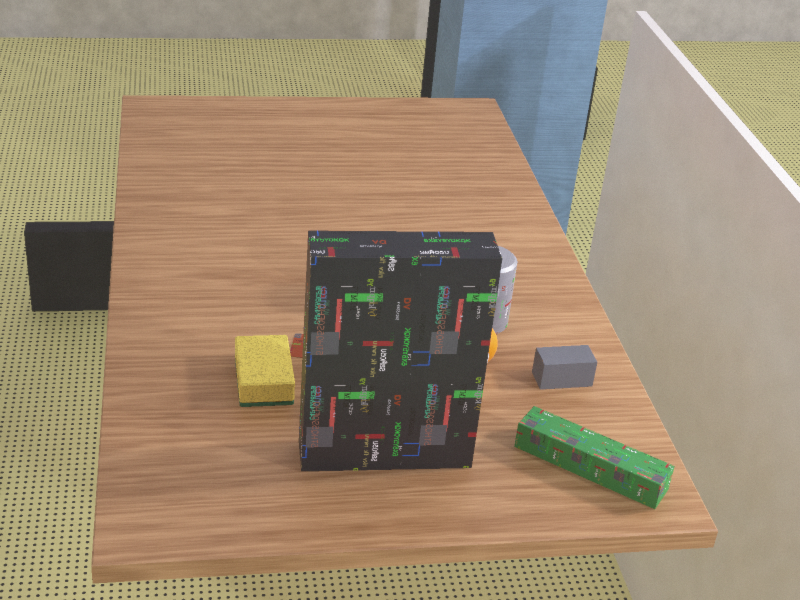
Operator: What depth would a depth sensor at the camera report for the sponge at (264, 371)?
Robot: 156 cm
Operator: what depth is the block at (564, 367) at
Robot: 163 cm
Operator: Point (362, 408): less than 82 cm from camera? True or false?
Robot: False
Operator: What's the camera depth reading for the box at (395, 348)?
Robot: 138 cm
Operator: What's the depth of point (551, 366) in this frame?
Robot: 162 cm
